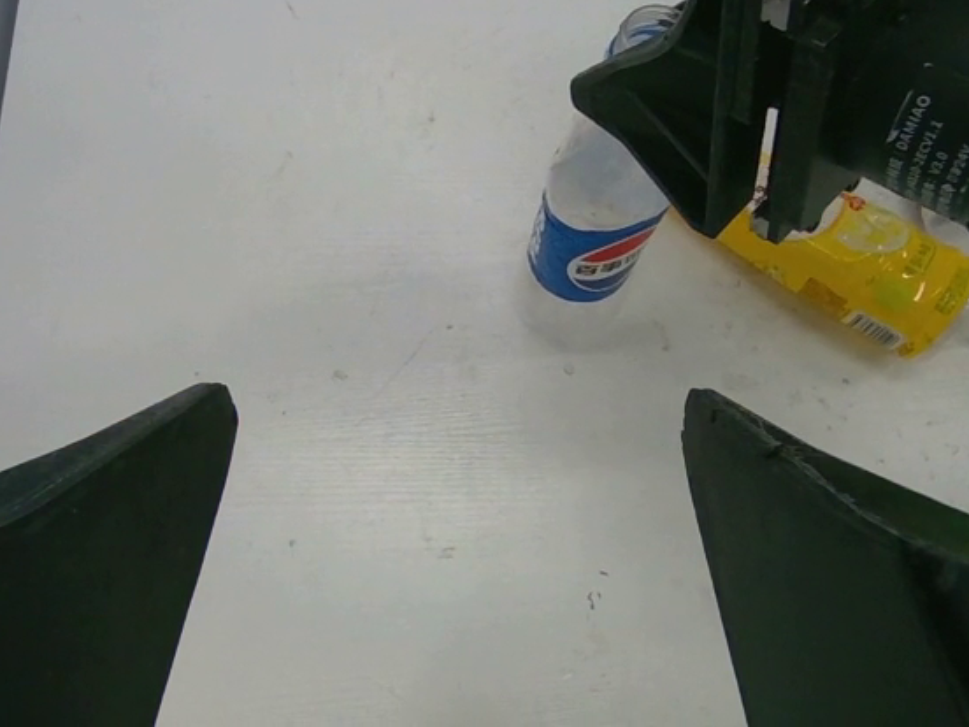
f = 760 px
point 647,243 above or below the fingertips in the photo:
Above.
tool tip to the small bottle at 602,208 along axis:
15.1 centimeters.
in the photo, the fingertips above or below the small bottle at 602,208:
Below.
